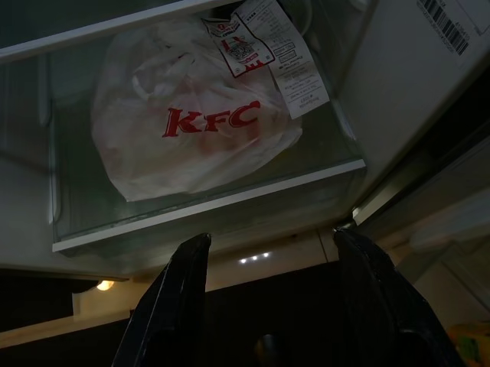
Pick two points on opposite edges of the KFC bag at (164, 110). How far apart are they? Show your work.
True size ≈ 20.4 cm
Edges: (92, 134), (272, 77)
Size in the image = √((272 - 92)² + (134 - 77)²) = 189 px
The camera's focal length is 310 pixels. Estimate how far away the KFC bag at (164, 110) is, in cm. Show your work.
Distance = focal length × true size / size in the image = 310 × 20.4 / 189 = 33.5 cm
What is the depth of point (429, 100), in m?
0.24
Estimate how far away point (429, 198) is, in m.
0.28
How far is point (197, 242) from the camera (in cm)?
9.8
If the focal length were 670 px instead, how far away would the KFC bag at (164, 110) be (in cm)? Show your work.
Distance = focal length × true size / size in the image = 670 × 20.4 / 189 = 72.3 cm
